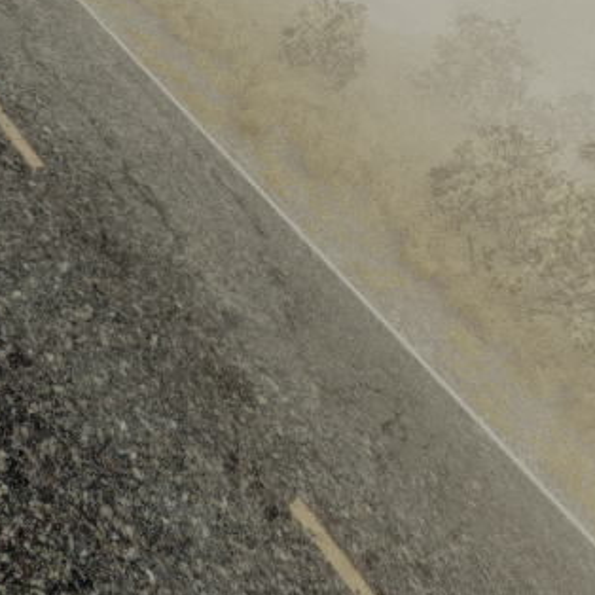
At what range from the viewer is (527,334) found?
11.2 metres

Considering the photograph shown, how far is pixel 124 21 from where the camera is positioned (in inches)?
421

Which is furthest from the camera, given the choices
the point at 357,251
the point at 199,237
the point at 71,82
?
the point at 357,251

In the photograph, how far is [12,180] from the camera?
5.62 metres

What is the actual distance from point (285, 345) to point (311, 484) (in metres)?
1.53

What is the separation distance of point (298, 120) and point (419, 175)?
3093 mm

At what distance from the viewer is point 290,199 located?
977 centimetres

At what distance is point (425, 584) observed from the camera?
18.9 ft

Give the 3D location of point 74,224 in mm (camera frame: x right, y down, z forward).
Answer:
(-2248, -735, 5799)

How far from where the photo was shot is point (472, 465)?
7.52 meters

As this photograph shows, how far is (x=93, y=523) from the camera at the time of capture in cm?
415

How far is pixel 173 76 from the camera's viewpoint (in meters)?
10.1

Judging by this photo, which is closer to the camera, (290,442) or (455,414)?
(290,442)

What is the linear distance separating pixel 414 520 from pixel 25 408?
146 inches

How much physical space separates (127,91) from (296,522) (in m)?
6.26

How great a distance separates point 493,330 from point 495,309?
1.54ft

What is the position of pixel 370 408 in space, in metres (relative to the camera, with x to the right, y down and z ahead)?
(0.70, 1.11, 6.96)

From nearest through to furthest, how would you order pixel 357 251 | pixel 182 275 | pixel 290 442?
pixel 290 442 < pixel 182 275 < pixel 357 251

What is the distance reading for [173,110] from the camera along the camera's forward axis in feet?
29.5

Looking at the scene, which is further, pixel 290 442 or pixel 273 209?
pixel 273 209

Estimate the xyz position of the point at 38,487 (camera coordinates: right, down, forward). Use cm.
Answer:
(-174, 125, 405)

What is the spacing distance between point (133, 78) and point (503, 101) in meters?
14.3

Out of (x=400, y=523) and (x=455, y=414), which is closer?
(x=400, y=523)
